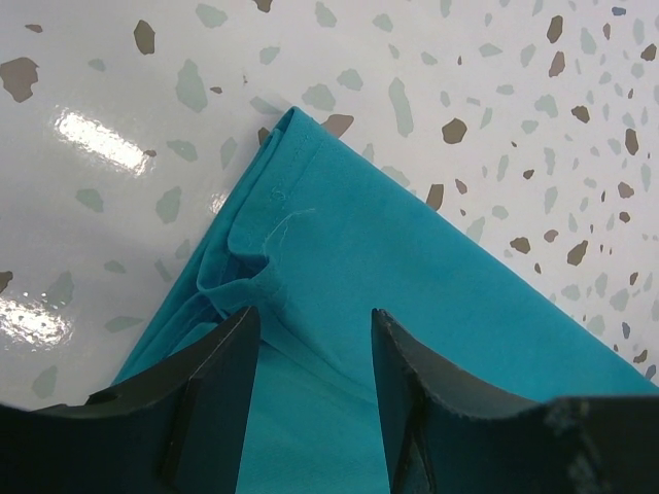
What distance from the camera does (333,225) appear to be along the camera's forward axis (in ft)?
0.661

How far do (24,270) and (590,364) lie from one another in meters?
0.348

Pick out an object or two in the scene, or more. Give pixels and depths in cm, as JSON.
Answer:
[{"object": "teal cloth", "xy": [412, 277], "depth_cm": 22.2}]

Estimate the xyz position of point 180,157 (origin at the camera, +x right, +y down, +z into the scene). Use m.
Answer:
(-0.070, -0.042, 0.180)

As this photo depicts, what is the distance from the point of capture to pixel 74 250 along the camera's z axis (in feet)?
0.546

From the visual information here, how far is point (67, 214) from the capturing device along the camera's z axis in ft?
0.539

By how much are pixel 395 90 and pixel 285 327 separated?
0.142m

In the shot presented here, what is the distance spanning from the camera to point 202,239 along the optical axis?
0.187m

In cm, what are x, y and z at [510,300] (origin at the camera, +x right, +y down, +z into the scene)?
(11.1, 3.2, 25.5)

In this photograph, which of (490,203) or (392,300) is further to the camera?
(490,203)

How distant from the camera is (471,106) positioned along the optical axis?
0.243 metres

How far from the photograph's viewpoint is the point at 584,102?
0.931ft

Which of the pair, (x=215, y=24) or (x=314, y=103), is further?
(x=314, y=103)

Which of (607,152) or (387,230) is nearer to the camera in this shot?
(387,230)

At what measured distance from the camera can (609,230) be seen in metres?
0.306

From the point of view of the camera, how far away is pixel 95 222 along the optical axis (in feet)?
0.553

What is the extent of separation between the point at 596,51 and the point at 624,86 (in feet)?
0.129

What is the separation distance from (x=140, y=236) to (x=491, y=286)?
0.650ft
